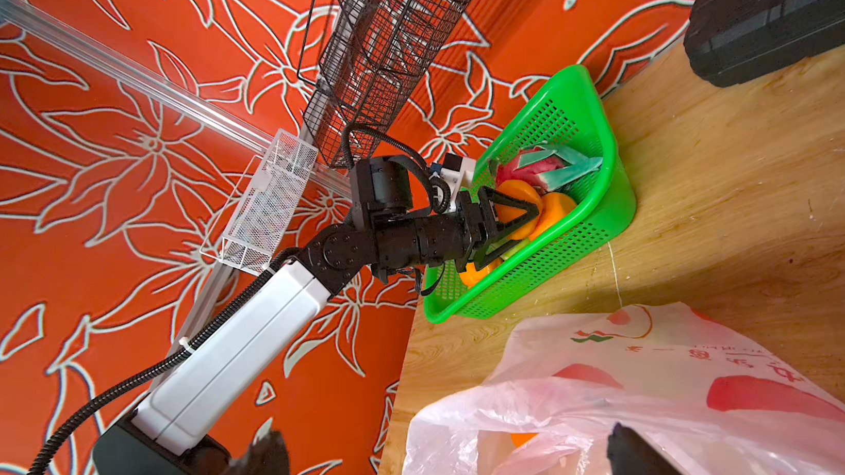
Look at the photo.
Q1. What left-right shift would put the TCP in line with the orange fruit located at (514, 187)?
A1. Close to 9.2 cm to the right.

Q2. would 20 cm of forward travel leave the gripper short of the orange fruit located at (514, 187)
Answer yes or no.
A2. Yes

